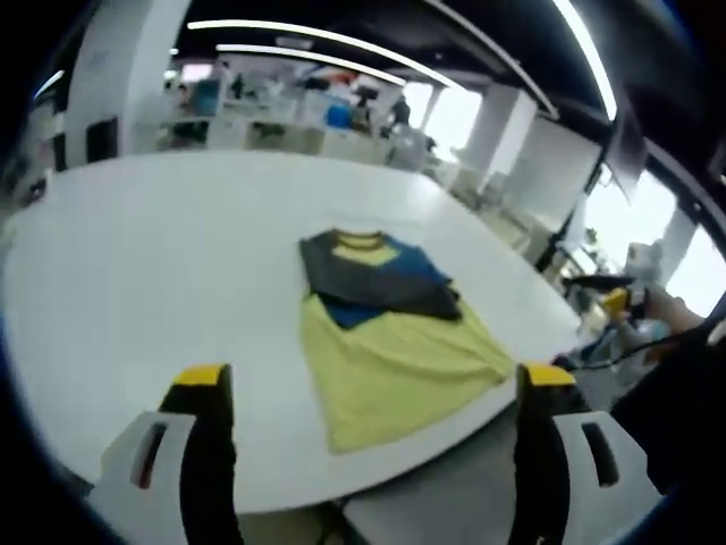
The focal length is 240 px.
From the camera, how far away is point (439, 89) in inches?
181.67

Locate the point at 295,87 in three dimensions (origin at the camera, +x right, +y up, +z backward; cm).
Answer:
(-185.8, 433.0, -445.6)

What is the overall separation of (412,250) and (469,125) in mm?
5014

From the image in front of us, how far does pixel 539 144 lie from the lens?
3538mm

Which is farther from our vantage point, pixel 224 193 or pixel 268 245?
pixel 224 193

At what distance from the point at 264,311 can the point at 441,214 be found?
78.4 cm

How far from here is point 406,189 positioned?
1.035 m

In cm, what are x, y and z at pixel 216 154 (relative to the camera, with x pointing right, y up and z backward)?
(-64.8, 46.5, -77.1)

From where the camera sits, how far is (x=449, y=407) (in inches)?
11.65

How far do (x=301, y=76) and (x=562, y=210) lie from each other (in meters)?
6.458

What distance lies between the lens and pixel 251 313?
0.323m

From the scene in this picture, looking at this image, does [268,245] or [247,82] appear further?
[247,82]

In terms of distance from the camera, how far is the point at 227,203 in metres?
0.524

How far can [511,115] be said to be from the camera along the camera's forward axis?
123.78 inches

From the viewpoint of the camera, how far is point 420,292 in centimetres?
47.5

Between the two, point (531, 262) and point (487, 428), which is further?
point (531, 262)

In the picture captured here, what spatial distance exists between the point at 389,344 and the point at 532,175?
5023 millimetres
